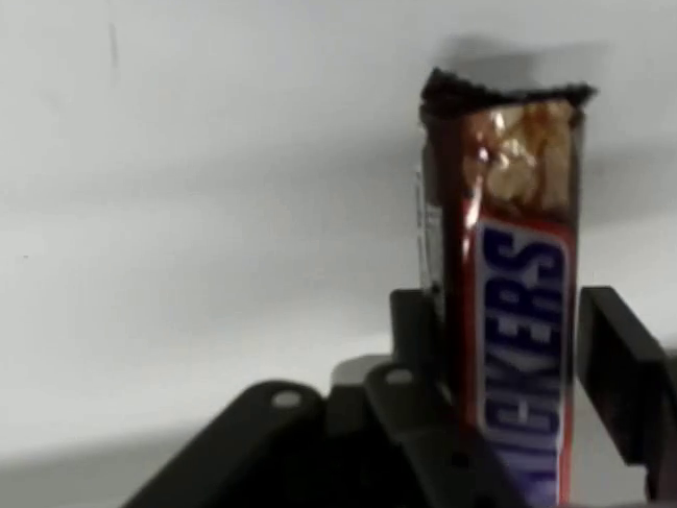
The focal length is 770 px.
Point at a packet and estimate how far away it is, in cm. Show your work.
Position in the image: (524, 305)
Edges: (423, 285), (576, 294)
Size in pixels = √((576 - 423)² + (294 - 285)²) = 153 px
Physical size ≈ 3.1 cm
Distance from the camera = focal length · physical size / size in pixels = 770 · 3.1 / 153 = 15.6 cm
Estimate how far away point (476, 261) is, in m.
0.145
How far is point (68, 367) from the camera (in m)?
0.260
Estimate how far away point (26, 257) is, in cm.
19.9
